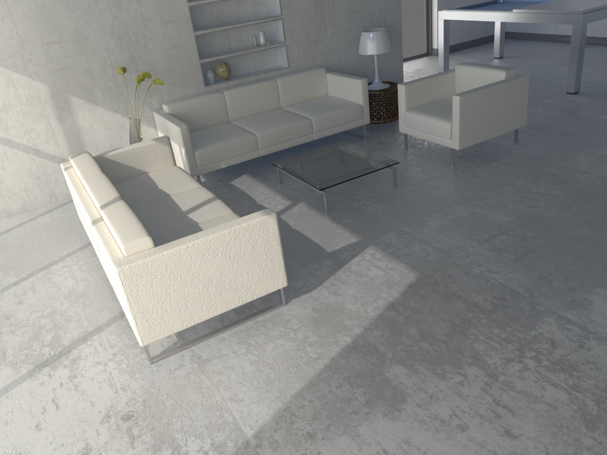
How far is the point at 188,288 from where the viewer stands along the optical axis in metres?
2.50

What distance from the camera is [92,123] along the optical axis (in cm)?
469

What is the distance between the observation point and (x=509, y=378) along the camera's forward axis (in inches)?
88.3

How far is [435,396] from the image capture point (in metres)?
2.20

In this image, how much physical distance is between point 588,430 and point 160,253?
1.87m

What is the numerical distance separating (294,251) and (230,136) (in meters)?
1.60

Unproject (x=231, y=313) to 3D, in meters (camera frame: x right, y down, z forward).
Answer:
(-0.40, 0.47, 2.91)

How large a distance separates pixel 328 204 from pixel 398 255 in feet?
2.73

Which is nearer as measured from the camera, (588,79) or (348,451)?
(348,451)

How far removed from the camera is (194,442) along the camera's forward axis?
2.14m

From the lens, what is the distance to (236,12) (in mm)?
5196

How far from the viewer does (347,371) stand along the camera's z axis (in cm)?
240

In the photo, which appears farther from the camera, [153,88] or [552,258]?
[153,88]

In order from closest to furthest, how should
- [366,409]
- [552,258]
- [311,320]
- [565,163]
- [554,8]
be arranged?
[366,409], [311,320], [552,258], [565,163], [554,8]

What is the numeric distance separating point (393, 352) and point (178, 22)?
3.69 metres

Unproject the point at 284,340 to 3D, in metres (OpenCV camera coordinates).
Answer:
(-0.10, 0.57, 2.64)

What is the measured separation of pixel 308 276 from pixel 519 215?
1.50 m

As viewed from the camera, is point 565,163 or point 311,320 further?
point 565,163

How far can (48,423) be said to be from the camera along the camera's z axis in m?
2.33

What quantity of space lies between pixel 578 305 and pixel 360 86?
10.0 feet

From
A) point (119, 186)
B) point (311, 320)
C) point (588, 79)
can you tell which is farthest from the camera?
point (588, 79)

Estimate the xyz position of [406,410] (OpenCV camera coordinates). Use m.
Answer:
(0.42, 0.75, 2.16)

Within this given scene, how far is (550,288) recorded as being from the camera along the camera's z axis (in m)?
2.75
